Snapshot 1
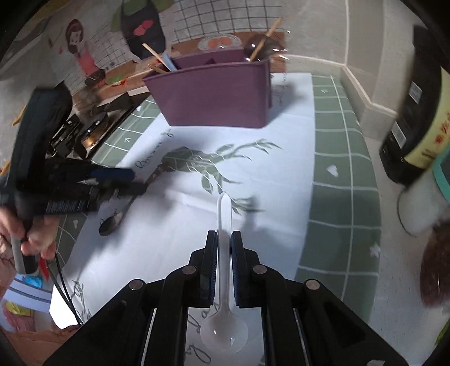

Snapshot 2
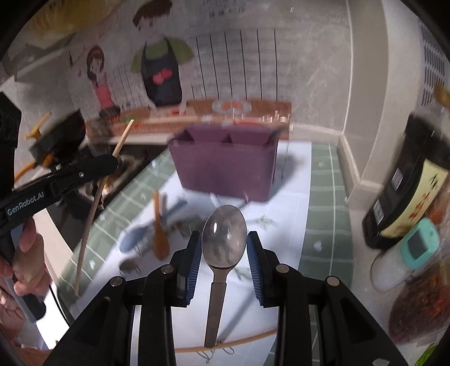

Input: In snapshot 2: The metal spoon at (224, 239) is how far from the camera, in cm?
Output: 12
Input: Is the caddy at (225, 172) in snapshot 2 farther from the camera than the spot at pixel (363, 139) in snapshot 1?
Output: Yes.
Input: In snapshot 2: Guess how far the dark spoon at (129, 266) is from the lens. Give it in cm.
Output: 24
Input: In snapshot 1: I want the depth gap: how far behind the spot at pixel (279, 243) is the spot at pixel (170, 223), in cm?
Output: 3
